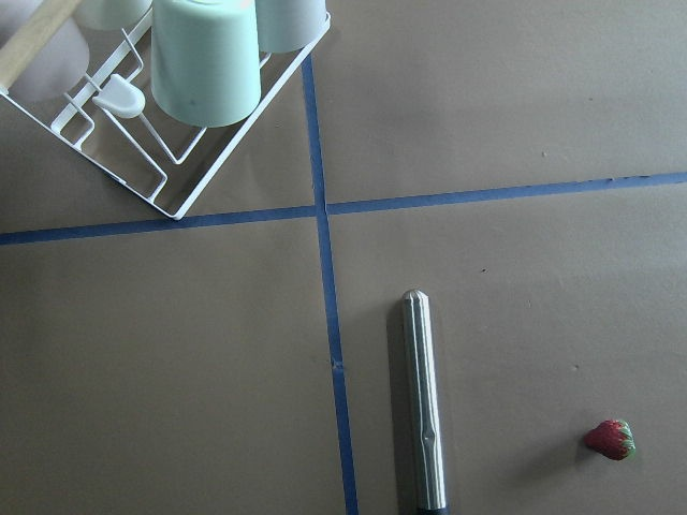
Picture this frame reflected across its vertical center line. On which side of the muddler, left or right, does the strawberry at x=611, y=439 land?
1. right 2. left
2
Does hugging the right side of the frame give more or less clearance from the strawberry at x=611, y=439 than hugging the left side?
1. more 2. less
2
